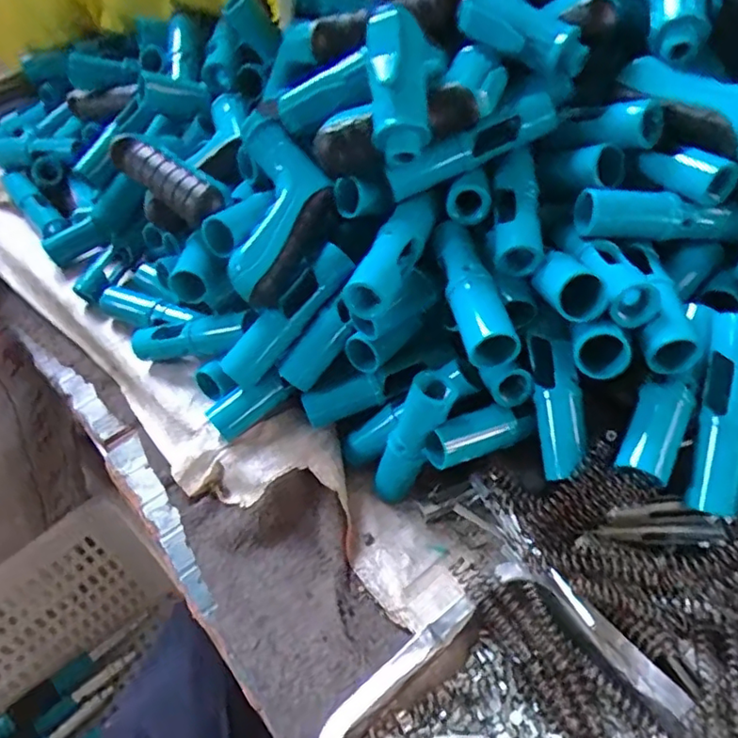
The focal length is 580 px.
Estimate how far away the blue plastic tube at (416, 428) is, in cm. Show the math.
Edge pixels: (442, 371), (378, 497)
Actual size ≈ 9.9 cm
Size in pixels = √((442 − 378)² + (497 − 371)²) = 141 px
Depth = focal length × actual size ÷ size in pixels = 580 × 9.9 ÷ 141 = 40.7 cm
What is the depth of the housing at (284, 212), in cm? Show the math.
Edge pixels: (269, 118), (250, 302)
Actual size ≈ 13.5 cm
Size in pixels = √((269 − 250)² + (302 − 118)²) = 185 px
Depth = focal length × actual size ÷ size in pixels = 580 × 13.5 ÷ 185 = 42.3 cm
